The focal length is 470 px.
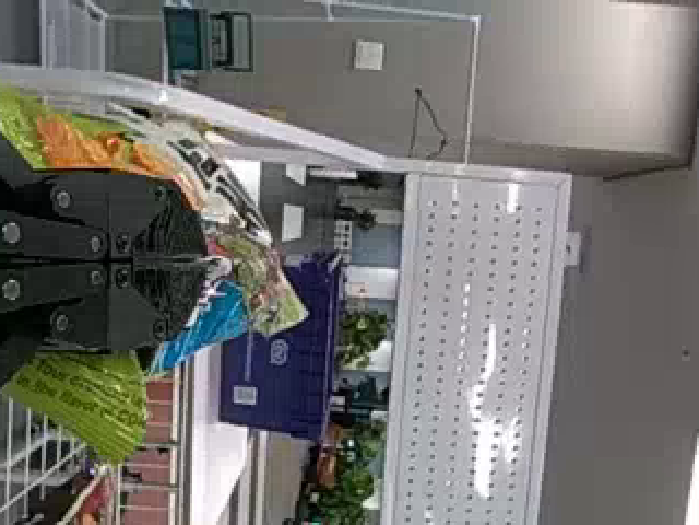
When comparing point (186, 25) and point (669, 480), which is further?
point (669, 480)

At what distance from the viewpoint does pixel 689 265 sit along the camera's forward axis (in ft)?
6.959

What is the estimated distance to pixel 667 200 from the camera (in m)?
2.324

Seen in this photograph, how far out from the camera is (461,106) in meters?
2.202

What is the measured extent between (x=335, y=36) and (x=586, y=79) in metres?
1.182

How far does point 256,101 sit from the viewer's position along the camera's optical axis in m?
2.248

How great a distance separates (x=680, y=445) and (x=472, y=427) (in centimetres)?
212.2

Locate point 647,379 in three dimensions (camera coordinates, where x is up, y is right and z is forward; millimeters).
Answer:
(-603, 1536, 2371)

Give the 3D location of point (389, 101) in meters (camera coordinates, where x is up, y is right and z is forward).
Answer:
(0.755, 0.192, 2.215)

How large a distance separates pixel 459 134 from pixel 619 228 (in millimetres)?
1276

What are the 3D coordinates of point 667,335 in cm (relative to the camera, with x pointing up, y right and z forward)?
(-35.9, 155.7, 225.0)

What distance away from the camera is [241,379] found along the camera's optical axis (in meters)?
1.472

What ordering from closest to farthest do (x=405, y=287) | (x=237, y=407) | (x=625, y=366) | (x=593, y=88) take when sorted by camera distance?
(x=405, y=287), (x=237, y=407), (x=593, y=88), (x=625, y=366)

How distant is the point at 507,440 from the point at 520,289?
0.629 ft

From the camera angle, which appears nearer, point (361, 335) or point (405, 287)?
point (405, 287)

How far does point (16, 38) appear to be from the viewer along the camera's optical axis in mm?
1726

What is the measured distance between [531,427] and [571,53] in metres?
2.098

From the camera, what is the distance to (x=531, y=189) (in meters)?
0.533

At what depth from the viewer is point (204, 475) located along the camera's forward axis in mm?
1411

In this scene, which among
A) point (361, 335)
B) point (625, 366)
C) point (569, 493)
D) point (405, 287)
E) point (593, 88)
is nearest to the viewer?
point (405, 287)

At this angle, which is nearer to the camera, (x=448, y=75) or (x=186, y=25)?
(x=186, y=25)

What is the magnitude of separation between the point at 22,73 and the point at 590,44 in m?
2.432

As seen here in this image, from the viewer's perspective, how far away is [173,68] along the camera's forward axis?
1702mm
